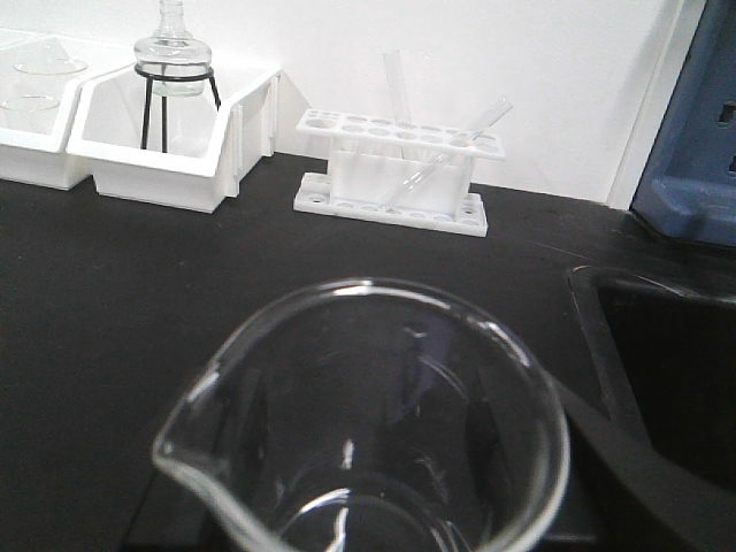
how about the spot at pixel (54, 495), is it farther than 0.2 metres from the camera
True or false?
true
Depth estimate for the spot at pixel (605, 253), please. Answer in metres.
0.634 metres
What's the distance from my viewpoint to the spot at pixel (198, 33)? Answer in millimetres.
731 millimetres
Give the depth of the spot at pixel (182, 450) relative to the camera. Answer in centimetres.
8.7 centimetres
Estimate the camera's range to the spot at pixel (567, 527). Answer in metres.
0.082 metres
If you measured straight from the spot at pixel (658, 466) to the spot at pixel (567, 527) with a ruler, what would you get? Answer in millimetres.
16 millimetres
